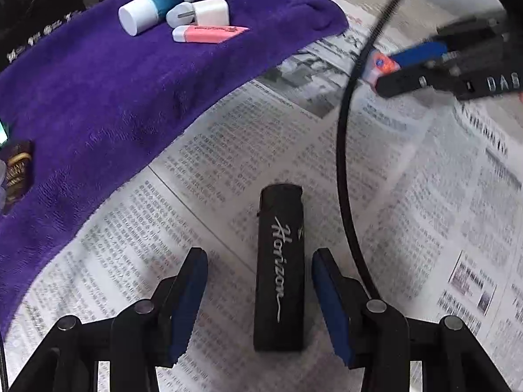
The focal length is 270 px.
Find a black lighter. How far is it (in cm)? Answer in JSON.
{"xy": [279, 268], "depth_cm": 11.0}
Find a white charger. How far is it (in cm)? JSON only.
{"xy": [204, 11], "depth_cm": 19.3}
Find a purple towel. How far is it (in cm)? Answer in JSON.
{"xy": [123, 91], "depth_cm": 17.7}
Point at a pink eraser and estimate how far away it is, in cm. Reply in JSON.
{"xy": [209, 33], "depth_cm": 19.5}
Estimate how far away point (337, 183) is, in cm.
14.4
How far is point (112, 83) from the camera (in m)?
0.183
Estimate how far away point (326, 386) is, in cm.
9.1
